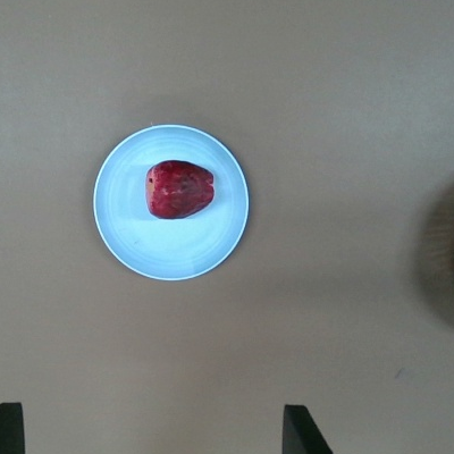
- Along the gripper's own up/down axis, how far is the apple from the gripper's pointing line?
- 11.9 centimeters up
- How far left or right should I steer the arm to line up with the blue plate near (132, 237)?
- 5.6 centimeters to the left
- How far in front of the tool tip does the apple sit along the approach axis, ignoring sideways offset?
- 35.5 centimeters
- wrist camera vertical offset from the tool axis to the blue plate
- 6.1 centimeters up
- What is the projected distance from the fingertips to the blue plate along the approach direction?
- 43.5 centimeters
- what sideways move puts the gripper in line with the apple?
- 0.6 centimeters to the right
